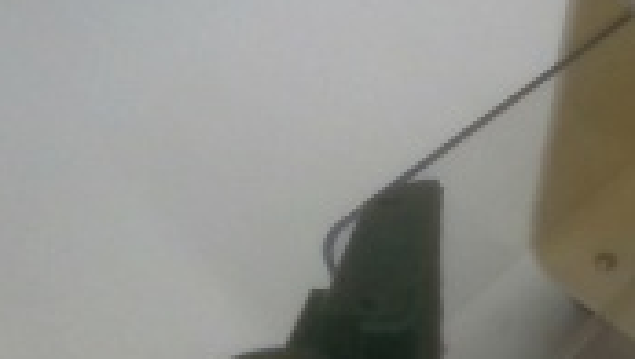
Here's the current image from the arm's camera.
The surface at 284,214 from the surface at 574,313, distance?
approximately 3.3 inches

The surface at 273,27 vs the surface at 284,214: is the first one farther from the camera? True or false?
true

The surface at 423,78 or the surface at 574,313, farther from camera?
the surface at 423,78

